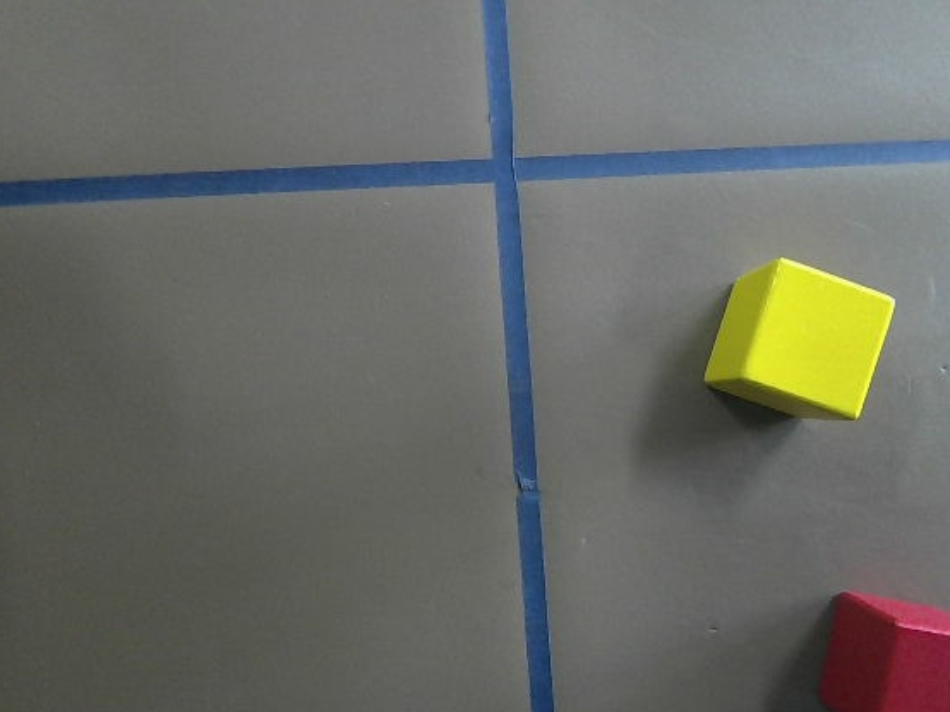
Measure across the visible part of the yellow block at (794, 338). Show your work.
Real size ≈ 6.3 cm
Opposite edges: (723, 315), (875, 364)
Size in the image = √((875 - 723)² + (364 - 315)²) = 160 px
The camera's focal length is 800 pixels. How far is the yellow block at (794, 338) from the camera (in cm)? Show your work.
Depth = focal length × real size / size in the image = 800 × 6.3 / 160 = 31.5 cm
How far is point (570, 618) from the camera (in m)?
0.343
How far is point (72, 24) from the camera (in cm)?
31.9
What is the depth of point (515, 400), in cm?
33.9
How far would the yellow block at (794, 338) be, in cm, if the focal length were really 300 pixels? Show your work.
Depth = focal length × real size / size in the image = 300 × 6.3 / 160 = 11.8 cm
